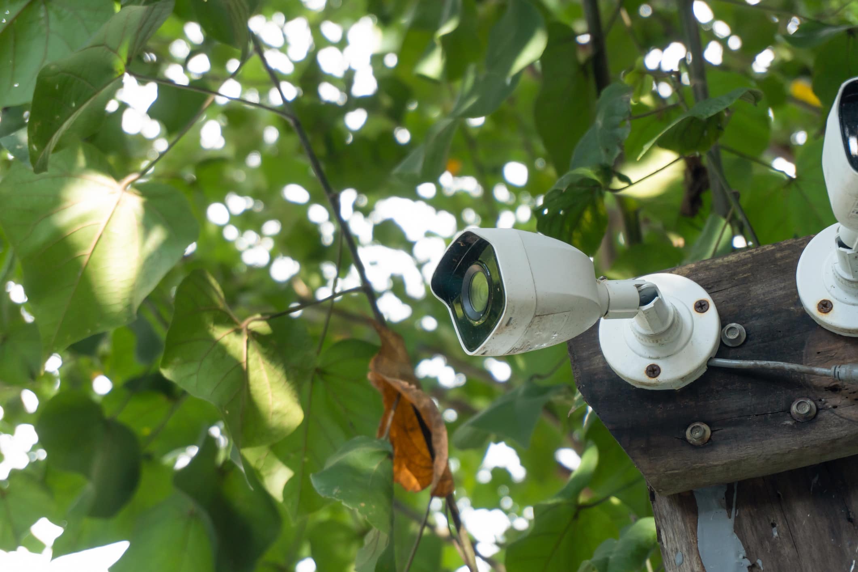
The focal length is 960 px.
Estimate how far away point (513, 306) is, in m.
0.437
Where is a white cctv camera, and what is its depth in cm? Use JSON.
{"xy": [570, 303], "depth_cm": 44.8}
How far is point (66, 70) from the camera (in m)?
0.609
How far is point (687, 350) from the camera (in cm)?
48.6
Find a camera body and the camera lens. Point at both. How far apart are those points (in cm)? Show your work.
Camera body: pixel (515, 290), depth: about 43.7 cm
Camera lens: pixel (475, 291), depth: about 46.9 cm
Gap in the image plane: about 1.7 cm
Depth gap = 46.9 - 43.7 = 3.2 cm
Straight-line distance = sqrt(gap in the image plane^2 + depth gap^2) = sqrt(1.7^2 + 3.2^2) = 3.6 cm
